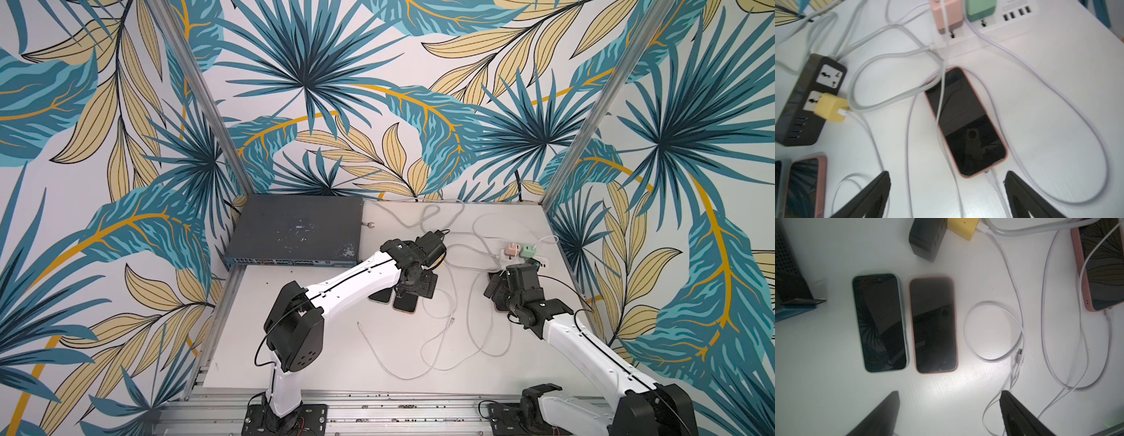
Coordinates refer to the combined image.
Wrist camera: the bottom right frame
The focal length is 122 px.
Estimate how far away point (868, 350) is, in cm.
19.7
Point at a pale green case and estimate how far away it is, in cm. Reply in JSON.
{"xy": [880, 322], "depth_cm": 19.5}
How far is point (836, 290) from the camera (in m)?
0.197
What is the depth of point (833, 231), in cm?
18.9
